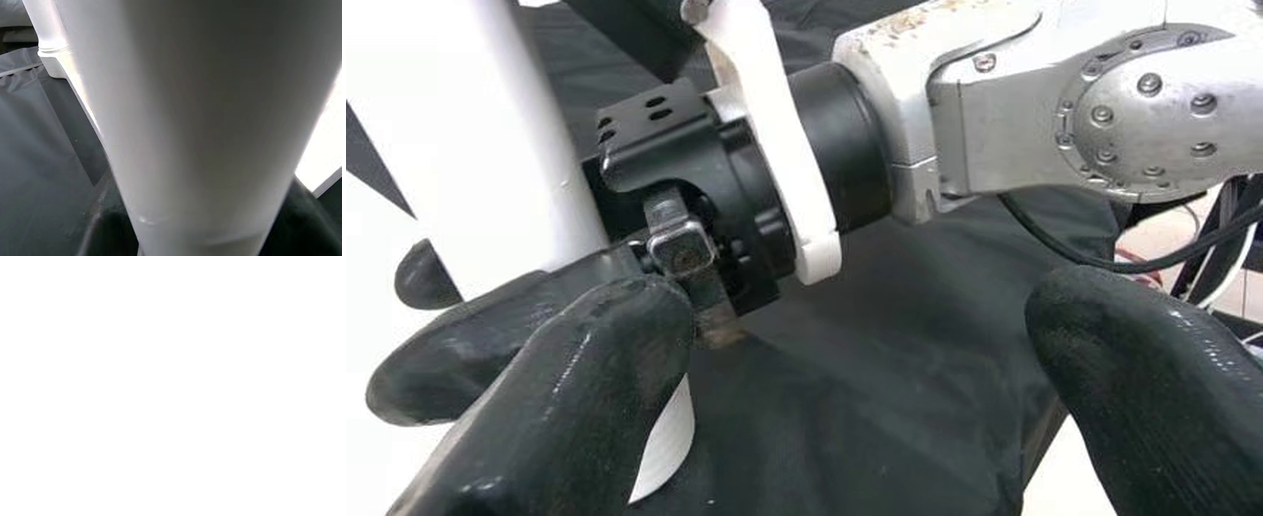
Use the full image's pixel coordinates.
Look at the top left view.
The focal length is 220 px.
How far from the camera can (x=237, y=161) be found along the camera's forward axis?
0.06 metres

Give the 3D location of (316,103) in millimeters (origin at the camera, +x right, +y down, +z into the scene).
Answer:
(42, -6, 62)

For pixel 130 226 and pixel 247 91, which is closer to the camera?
pixel 247 91

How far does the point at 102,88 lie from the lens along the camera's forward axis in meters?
0.06

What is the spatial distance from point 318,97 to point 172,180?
48mm

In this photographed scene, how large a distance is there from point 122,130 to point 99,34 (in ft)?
0.09

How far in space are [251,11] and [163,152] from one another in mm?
38

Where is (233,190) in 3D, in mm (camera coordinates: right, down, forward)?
(18, 19, 63)

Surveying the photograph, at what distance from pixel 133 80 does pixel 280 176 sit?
0.05m

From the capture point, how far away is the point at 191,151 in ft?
0.18

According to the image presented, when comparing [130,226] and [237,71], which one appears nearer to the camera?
[237,71]

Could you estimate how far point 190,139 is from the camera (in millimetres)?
55

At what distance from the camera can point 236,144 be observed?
0.181 feet

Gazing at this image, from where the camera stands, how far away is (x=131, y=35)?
0.05 m

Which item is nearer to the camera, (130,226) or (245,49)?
(245,49)

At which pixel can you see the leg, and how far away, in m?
(186, 117), 0.052 m

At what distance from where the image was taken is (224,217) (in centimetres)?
6.8

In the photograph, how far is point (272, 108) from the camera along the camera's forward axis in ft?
0.17
